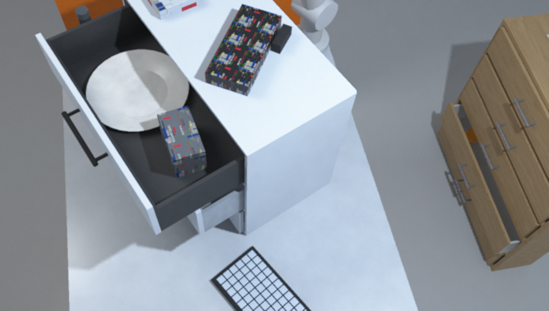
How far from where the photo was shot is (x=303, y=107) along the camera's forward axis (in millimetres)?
1081

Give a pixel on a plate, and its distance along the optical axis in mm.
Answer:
[136, 89], 1235 mm

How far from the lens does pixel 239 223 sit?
4.299 ft

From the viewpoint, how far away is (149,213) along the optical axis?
38.73 inches

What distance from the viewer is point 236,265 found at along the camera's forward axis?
1.314 m

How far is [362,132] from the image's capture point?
2.593 m

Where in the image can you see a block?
[281, 38]

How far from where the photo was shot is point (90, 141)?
4.863 ft

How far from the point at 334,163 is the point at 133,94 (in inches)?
19.95

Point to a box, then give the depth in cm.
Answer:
[182,141], 109.3 cm

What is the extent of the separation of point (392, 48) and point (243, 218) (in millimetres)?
1850

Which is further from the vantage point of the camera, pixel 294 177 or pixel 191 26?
pixel 294 177

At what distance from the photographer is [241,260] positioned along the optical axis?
1.323 meters

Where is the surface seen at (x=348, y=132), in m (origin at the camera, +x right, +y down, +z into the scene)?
(0.208, -0.065, 1.538)

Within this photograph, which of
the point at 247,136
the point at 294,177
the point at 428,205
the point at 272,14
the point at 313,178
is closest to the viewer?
the point at 247,136

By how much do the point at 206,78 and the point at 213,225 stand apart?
338 mm

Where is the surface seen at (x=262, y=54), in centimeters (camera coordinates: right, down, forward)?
(-2.4, -20.2, 109.8)

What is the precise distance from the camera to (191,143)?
1.092m

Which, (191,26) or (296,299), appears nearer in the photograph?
(191,26)

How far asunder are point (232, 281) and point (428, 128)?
162.6 centimetres
